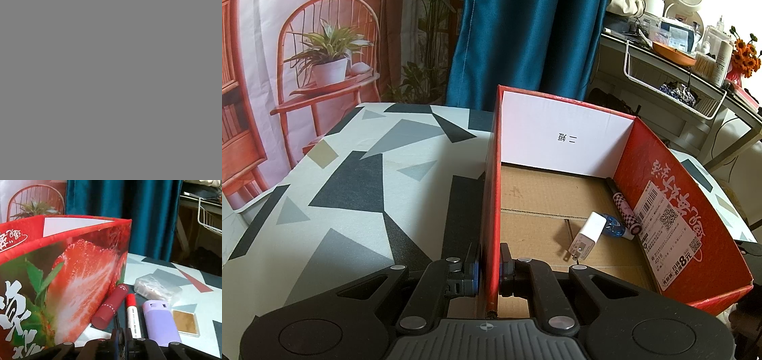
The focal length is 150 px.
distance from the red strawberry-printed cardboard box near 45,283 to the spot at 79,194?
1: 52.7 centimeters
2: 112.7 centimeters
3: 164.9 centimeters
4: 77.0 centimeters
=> 1: 52.7 centimeters
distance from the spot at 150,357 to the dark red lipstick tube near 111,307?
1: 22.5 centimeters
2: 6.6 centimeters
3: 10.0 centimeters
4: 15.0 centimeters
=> 4: 15.0 centimeters
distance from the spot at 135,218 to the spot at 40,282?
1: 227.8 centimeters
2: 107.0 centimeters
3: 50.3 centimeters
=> 3: 50.3 centimeters
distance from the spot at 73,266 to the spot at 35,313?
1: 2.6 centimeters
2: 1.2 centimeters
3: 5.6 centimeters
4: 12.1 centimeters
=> 3: 5.6 centimeters
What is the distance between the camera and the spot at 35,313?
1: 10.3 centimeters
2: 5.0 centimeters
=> 1: 10.3 centimeters
